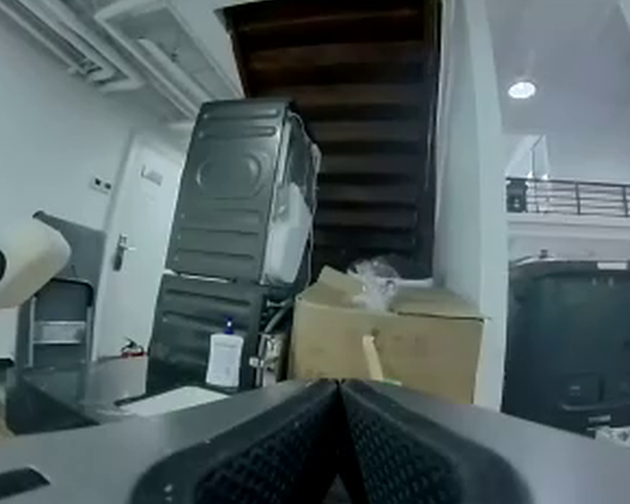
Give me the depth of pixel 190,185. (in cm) 147.0 centimetres
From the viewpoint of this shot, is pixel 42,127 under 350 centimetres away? Yep
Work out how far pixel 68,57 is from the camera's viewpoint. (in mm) 1987 millimetres
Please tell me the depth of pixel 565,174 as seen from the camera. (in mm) 4622 millimetres
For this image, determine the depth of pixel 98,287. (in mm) 2610 millimetres
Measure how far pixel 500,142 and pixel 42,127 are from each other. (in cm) 300.1 centimetres
